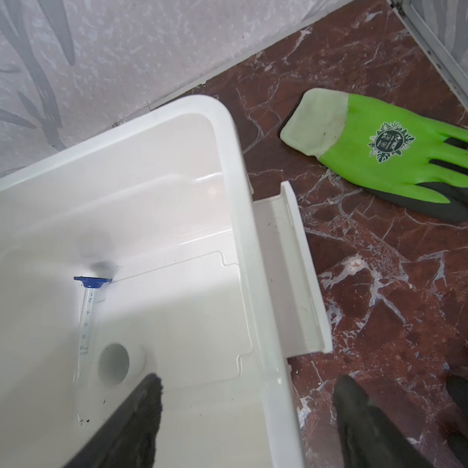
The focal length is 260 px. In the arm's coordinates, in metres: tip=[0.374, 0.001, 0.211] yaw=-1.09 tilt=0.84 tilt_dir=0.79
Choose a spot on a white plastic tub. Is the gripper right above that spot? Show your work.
White plastic tub: pixel (133, 208)
Going straight down, the gripper lands at: (261, 373)
Offset right in the image ≈ -0.146 m
Offset up in the image ≈ 0.125 m
Image right, in the arm's axes = (cos(yaw), sin(yaw)) = (cos(-1.09), sin(-1.09)) = (0.462, -0.887)
Image up, in the arm's axes = (-sin(yaw), cos(yaw)) = (0.887, 0.462)
Move = offset right × image right + offset up × image up = -0.146 × (0.462, -0.887) + 0.125 × (0.887, 0.462) = (0.043, 0.187) m
Target = tip + move = (0.374, 0.001) + (0.043, 0.187) = (0.417, 0.188) m
Length of the move = √(0.043² + 0.187²) = 0.192 m
Lined up (within 0.02 m)? 0.192 ≥ 0.02, so no
